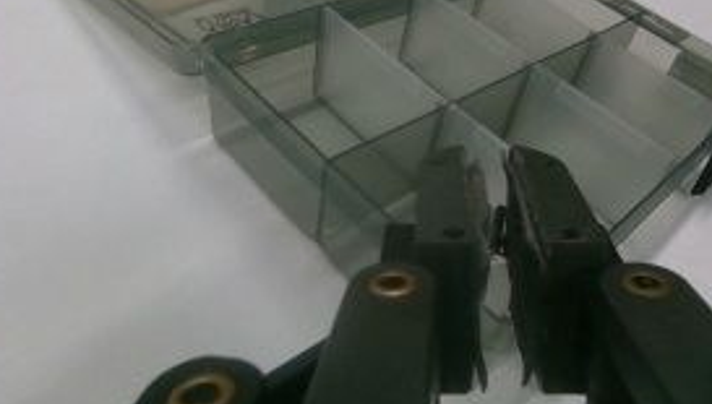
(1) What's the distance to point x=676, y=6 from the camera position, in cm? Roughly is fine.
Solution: Maybe 36 cm.
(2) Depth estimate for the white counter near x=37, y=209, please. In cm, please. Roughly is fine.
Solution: 18 cm, roughly.
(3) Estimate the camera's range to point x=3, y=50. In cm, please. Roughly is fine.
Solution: 22 cm, roughly.
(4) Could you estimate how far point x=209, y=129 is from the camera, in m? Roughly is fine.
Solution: Depth: 0.21 m.
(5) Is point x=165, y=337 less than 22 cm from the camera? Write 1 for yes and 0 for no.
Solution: 1
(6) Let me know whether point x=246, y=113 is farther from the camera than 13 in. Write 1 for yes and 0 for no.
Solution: 0
